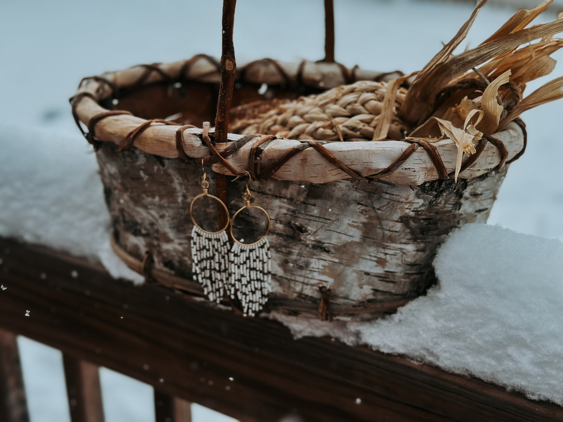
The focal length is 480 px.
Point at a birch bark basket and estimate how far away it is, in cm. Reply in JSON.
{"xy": [299, 198], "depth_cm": 28.2}
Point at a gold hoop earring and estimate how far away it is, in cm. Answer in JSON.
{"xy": [250, 266], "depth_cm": 29.9}
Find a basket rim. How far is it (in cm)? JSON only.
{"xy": [307, 156], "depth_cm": 26.3}
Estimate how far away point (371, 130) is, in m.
0.329
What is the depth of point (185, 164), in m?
0.296
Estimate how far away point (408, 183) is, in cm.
26.3
